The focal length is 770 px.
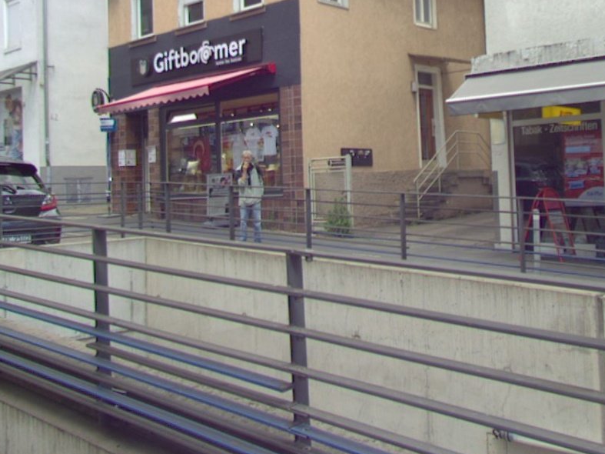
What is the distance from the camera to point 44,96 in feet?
77.1

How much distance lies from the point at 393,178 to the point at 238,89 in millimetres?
4144

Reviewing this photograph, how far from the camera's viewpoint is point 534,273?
1039 cm

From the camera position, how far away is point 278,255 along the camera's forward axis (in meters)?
12.8

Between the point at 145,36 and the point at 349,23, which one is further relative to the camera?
the point at 145,36

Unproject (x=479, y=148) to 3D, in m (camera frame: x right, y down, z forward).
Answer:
(4.88, -2.08, 20.92)

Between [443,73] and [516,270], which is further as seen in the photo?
[443,73]

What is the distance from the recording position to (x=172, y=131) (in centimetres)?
1943

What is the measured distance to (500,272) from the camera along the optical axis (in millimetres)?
10675

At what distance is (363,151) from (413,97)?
2.45 m

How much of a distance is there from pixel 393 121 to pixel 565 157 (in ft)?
20.8

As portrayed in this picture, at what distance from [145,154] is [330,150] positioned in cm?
657

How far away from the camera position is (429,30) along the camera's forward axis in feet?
63.3

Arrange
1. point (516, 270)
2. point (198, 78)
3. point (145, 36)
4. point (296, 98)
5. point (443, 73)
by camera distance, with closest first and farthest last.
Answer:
point (516, 270) < point (296, 98) < point (198, 78) < point (443, 73) < point (145, 36)

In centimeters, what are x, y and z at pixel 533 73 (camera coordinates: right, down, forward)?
(339, -218, 1100)

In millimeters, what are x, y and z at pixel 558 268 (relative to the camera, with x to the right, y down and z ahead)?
(3648, 570, 10976)

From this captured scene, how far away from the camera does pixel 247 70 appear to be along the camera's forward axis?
1669 centimetres

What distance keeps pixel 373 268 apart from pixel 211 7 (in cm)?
908

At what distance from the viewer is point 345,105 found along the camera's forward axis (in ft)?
55.1

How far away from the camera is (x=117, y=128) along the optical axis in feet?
67.8

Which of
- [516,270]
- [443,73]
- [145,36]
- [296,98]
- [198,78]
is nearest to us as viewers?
[516,270]

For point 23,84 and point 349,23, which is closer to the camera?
point 349,23

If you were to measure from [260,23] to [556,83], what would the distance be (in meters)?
8.03
